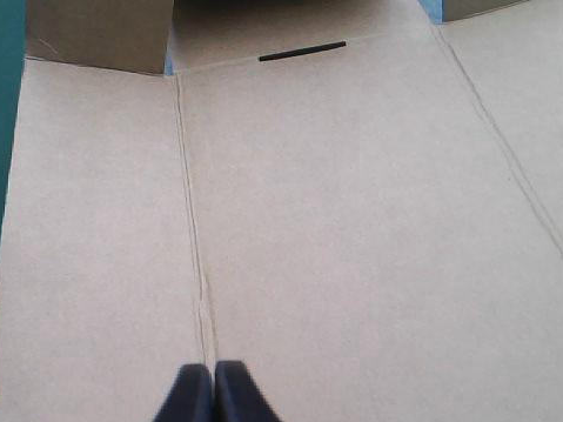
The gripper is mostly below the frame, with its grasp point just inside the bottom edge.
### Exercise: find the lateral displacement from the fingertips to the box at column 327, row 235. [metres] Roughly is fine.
About 0.06 m right.

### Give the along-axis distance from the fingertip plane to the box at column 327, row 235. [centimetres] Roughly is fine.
Roughly 18 cm ahead of the tips.

